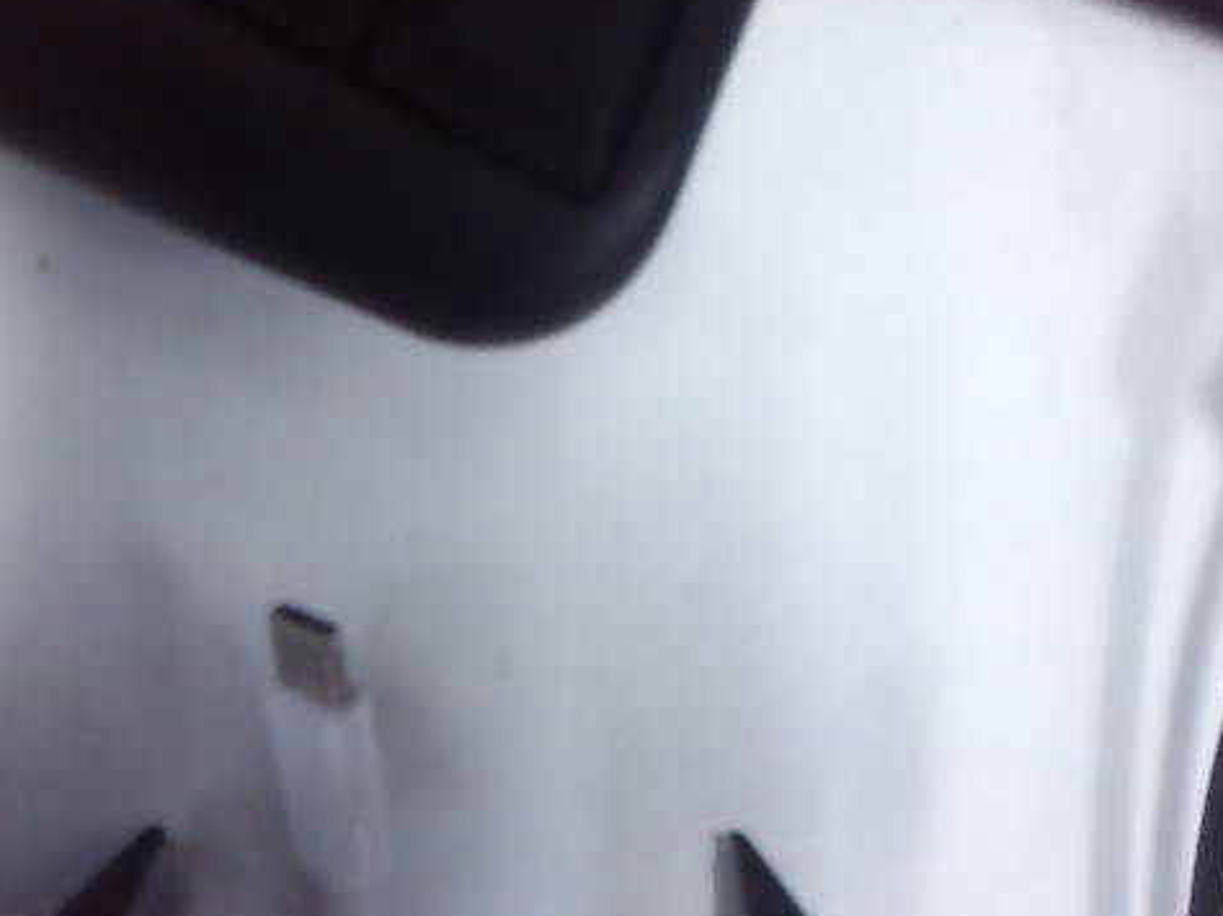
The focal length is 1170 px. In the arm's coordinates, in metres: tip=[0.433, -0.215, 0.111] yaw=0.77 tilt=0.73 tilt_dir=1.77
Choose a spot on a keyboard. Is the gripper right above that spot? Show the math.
Keyboard: at (383, 45)
Where the gripper would land: (366, 788)
Error right in the image ≈ -0.014 m
Error up in the image ≈ 0.057 m
Image right, in the arm's axes = (cos(yaw), sin(yaw)) = (cos(0.77), sin(0.77)) = (0.718, 0.696)
Image up, in the arm's axes = (-sin(yaw), cos(yaw)) = (-0.696, 0.718)
Move = error right · image right + error up · image up = -0.014 · (0.718, 0.696) + 0.057 · (-0.696, 0.718) = (-0.050, 0.031) m
Goal = tip + move = (0.433, -0.215) + (-0.050, 0.031) = (0.383, -0.184) m
Distance to move = √((-0.050)² + 0.031²) = 0.059 m
Lined up (within 0.02 m)? 0.059 ≥ 0.02, so no
